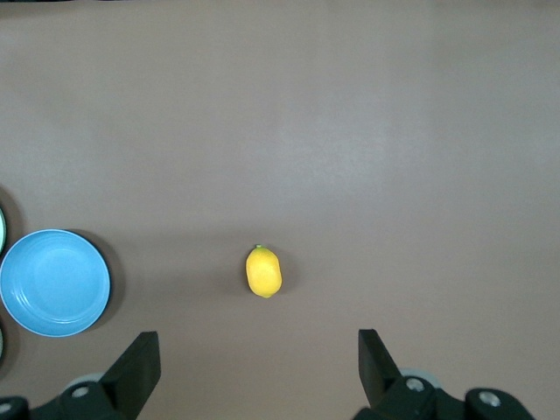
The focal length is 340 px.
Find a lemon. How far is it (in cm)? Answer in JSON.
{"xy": [263, 266], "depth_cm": 56.8}
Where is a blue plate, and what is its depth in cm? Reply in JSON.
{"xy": [55, 284], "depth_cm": 61.7}
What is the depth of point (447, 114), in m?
0.609
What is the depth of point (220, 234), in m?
0.622
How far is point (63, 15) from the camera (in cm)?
59.8
